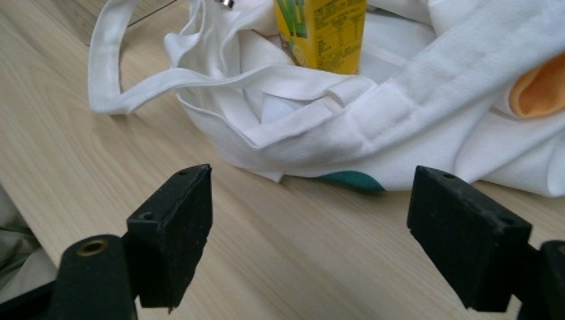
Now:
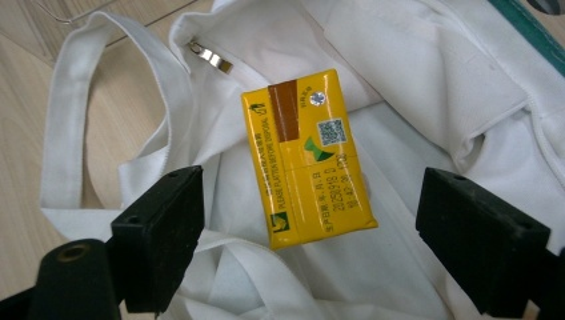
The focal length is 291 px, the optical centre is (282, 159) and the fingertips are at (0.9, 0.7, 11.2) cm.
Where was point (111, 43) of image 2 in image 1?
[133, 24]
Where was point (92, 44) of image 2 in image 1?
[121, 15]
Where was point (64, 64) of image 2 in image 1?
[100, 30]
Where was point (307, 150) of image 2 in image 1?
out of view
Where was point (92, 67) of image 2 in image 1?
[121, 33]
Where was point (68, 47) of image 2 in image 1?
[103, 16]
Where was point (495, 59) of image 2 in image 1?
out of view
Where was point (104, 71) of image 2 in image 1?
[130, 42]
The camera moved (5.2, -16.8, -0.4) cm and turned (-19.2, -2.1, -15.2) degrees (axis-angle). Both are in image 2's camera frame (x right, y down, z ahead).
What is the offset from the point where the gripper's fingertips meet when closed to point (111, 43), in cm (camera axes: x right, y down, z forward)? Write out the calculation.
Same point in image 1: (133, 24)
Lens distortion: small
Without the rotation = (133, 24) rotated by (19.2, 2.1, 15.2) degrees = (172, -165)
Shift in y = -165 − 43 = -208 px
Pixels from centre = -165 − 159 = -324 px
Depth = (focal length × move down − pixels from centre × move ahead) / shift = (291 × (-16.8) − (-324) × (-0.4)) / (-208) = (-4888.8 − 129.6) / (-208) = -5018.4 / (-208) = 24.1 cm
Right of the camera ≈ -14.3 cm
Down from the camera ≈ -9.8 cm
From the fingertips = (right, down, depth) − fingertips = (-14.3, -9.8, 24.1) − (0.9, 0.7, 11.2) = (-15.2, -10.5, 12.9) cm
Is that point where the fingertips would close? no
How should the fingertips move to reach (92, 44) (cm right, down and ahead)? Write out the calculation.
Same point in image 1: (121, 15)
Lens distortion: small
Without the rotation = (121, 15) rotated by (19.2, 2.1, 15.2) degrees = (158, -184)
Shift in y = -184 − 44 = -228 px
Pixels from centre = -184 − 159 = -343 px
Depth = (focal length × move down − pixels from centre × move ahead) / shift = (291 × (-16.8) − (-343) × (-0.4)) / (-228) = (-4888.8 − 137.2) / (-228) = -5026 / (-228) = 22.0 cm
Right of the camera ≈ -14.5 cm
Down from the camera ≈ -8.9 cm
From the fingertips = (right, down, depth) − fingertips = (-14.5, -8.9, 22.0) − (0.9, 0.7, 11.2) = (-15.4, -9.6, 10.8) cm
Is that point where the fingertips would close? no
